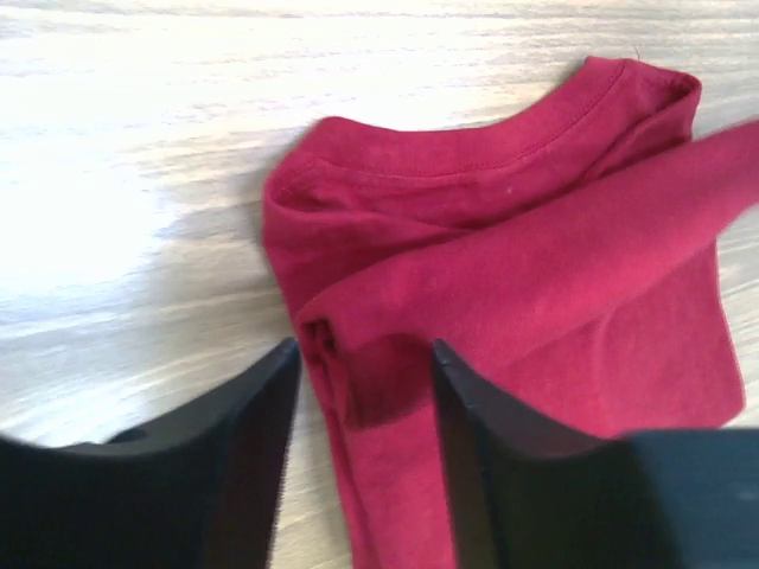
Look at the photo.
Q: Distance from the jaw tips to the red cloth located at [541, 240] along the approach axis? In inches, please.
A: around 2.2 inches
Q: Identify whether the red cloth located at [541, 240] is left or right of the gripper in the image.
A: right
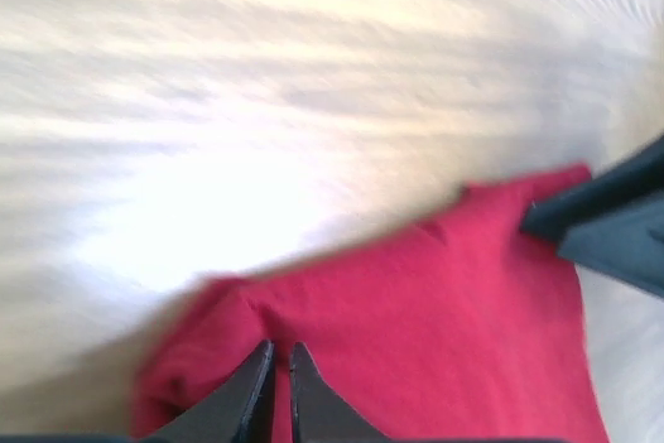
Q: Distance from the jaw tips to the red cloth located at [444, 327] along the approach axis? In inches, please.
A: around 1.3 inches
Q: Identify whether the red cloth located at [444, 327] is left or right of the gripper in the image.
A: right
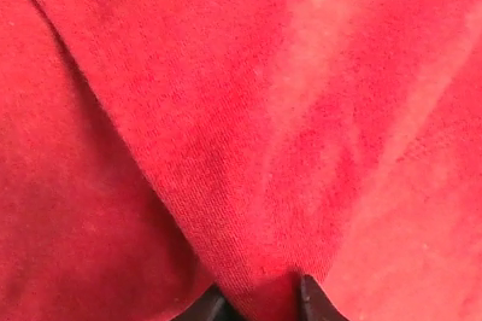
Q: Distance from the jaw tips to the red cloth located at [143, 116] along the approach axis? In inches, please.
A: around 0.8 inches
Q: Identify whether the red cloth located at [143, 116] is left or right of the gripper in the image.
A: left
